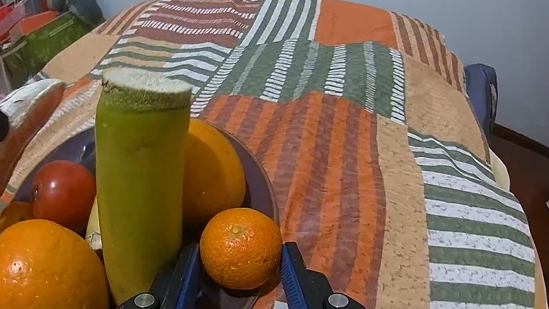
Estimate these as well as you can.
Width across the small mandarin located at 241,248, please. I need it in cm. 3.5
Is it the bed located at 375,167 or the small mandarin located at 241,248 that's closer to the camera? small mandarin
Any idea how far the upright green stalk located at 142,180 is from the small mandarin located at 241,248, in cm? 4.6
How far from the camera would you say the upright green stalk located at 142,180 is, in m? 0.085
